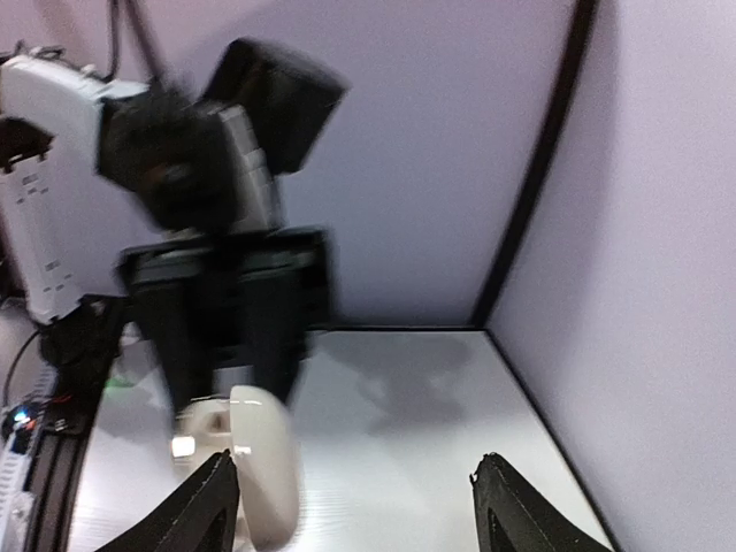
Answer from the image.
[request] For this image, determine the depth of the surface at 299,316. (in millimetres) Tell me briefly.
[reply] The depth of the surface at 299,316 is 158 mm.
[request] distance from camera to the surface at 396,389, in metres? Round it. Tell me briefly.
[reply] The surface at 396,389 sits 0.63 m from the camera.
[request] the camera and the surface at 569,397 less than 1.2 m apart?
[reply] yes
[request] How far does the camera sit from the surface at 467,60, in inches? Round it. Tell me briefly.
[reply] Seen from the camera, the surface at 467,60 lies at a depth of 22 in.
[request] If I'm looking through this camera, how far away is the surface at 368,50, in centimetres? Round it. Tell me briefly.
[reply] Looking through the camera, the surface at 368,50 is about 52 cm away.
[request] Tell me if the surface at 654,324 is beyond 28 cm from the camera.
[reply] yes
